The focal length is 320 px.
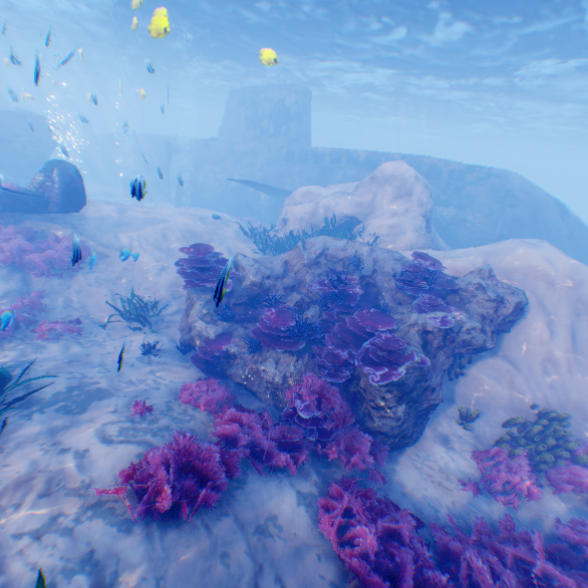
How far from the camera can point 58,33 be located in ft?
87.4

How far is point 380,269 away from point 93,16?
90.1 ft

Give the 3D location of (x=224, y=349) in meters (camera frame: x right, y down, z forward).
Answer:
(-1.77, 1.41, 8.18)

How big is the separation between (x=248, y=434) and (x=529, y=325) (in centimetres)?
769

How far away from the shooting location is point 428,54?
20001 mm

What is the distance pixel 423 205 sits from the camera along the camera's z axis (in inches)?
546

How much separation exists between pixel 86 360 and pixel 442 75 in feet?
94.7

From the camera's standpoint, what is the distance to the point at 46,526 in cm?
374

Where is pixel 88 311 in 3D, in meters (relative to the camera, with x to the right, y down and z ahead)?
(-6.62, 0.55, 10.20)

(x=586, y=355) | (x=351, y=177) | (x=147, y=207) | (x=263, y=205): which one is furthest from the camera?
(x=263, y=205)

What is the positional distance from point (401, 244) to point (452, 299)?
391 cm

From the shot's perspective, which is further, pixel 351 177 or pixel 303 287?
pixel 351 177

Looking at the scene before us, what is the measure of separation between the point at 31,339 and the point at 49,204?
17.9 ft

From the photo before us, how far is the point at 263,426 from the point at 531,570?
4592 millimetres

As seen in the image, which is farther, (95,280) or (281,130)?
(281,130)

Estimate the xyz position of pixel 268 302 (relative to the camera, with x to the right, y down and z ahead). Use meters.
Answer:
(-0.70, 0.23, 8.83)

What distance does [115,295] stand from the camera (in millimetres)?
10842

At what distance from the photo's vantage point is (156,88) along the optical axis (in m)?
47.9

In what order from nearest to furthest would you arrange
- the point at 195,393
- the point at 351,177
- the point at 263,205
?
the point at 195,393 < the point at 351,177 < the point at 263,205

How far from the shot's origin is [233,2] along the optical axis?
1663 cm

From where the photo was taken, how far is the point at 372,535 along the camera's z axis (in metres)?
4.32

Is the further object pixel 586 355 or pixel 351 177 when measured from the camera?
pixel 351 177

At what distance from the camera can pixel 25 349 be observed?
8.01 meters
